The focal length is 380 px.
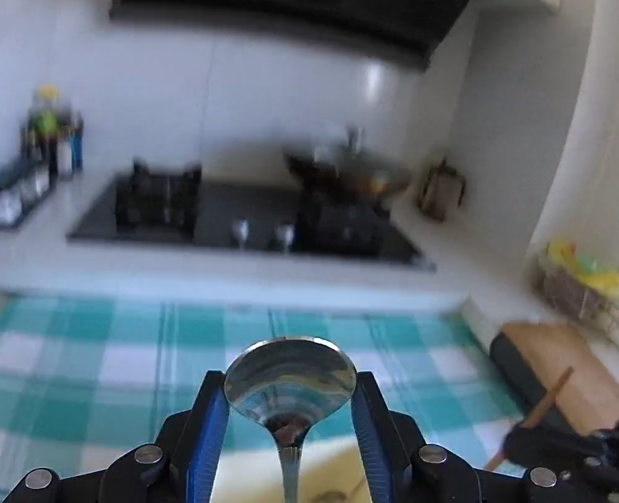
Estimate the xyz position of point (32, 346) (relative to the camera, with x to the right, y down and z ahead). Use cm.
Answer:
(-38.7, 12.5, 41.4)

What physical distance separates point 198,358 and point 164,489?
1.493ft

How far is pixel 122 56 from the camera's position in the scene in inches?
33.12

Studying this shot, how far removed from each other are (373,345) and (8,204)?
72.4 centimetres

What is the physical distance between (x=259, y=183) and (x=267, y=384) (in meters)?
0.980

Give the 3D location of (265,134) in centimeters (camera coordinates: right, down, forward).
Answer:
(-12.1, -33.7, 105.0)

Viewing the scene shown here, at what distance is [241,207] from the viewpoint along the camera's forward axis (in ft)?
2.828

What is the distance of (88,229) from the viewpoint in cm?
62.2

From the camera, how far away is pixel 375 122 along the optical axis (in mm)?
1102

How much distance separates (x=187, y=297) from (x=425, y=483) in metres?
0.559

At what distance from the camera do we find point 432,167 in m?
1.128

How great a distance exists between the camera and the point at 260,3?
2.539 ft

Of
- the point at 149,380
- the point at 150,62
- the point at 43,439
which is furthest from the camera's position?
the point at 150,62

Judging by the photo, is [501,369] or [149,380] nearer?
[149,380]

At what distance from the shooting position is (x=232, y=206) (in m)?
0.860

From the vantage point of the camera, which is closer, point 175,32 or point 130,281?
point 130,281

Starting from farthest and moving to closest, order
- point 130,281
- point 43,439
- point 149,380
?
point 130,281, point 149,380, point 43,439

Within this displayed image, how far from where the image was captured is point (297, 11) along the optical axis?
804 mm

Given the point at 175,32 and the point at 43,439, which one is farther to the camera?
the point at 175,32

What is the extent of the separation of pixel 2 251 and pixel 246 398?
0.649 metres

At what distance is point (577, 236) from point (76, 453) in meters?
1.145

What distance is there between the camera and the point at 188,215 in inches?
29.65

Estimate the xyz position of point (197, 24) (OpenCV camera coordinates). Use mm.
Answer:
(-288, -620, 858)
